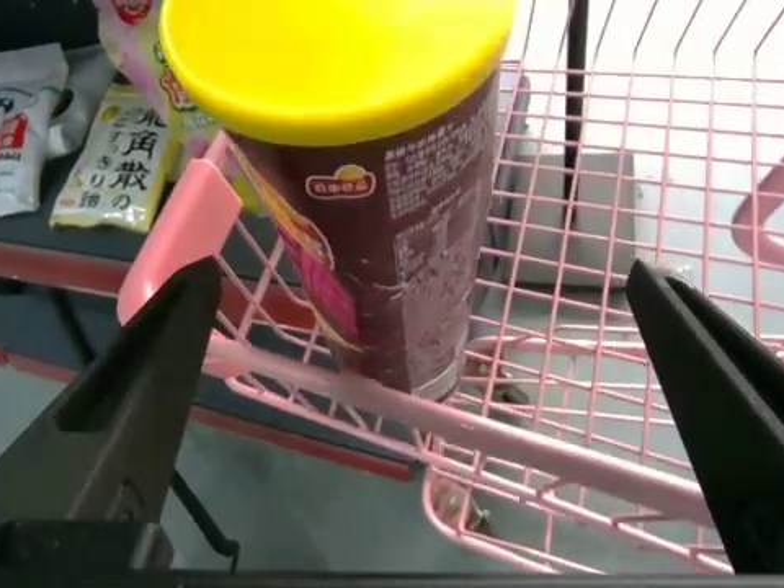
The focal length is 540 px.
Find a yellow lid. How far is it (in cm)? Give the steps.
Pixel: (314, 72)
Edge pixels: (175, 72), (490, 72)
Apparent size = 490 - 175 = 315 px
Real size ≈ 5.8 cm
Depth = focal length * real size / apparent size = 540 * 5.8 / 315 = 9.9 cm
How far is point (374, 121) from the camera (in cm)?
9.1
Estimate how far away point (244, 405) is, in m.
0.87
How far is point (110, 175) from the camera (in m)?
0.54
